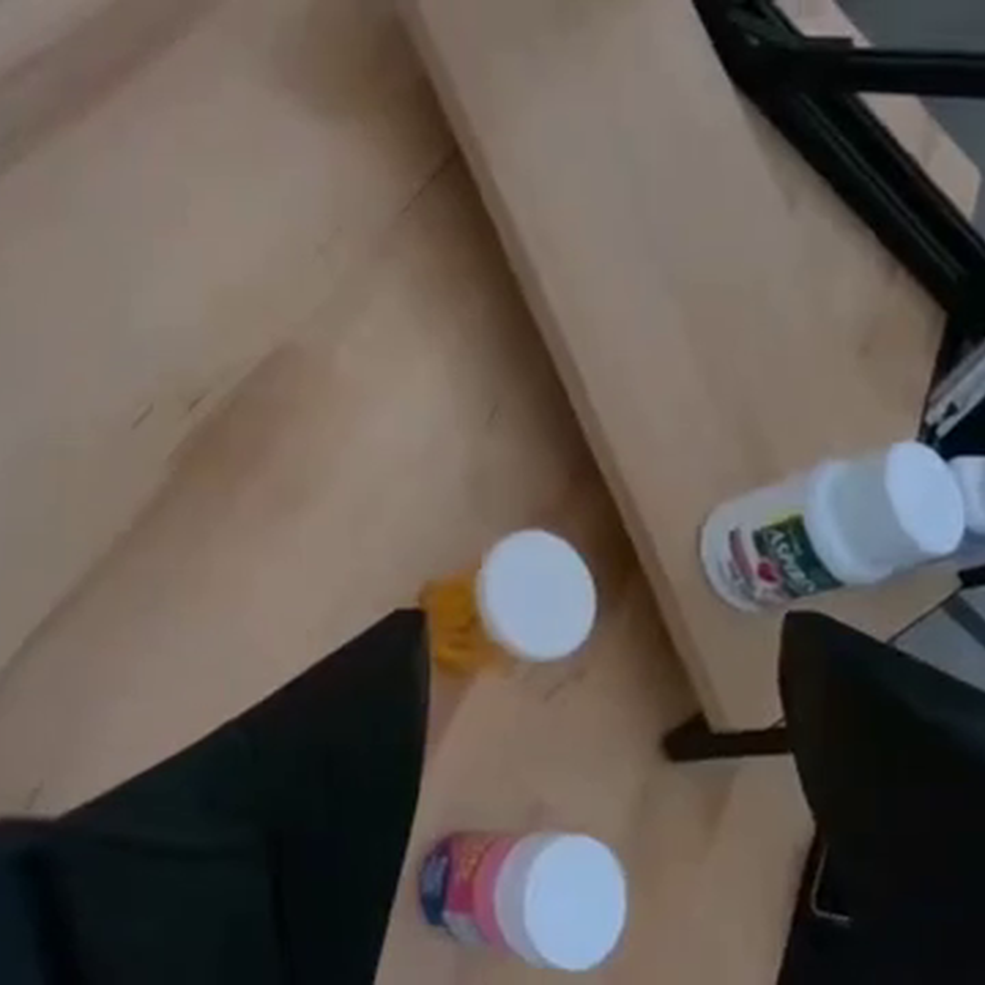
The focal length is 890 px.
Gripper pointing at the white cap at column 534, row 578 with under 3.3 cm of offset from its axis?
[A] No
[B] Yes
A
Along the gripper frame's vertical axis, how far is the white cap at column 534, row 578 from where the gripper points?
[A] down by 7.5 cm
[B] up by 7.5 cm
A
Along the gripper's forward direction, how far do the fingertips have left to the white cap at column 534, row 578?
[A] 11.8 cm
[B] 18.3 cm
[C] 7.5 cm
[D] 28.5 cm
B
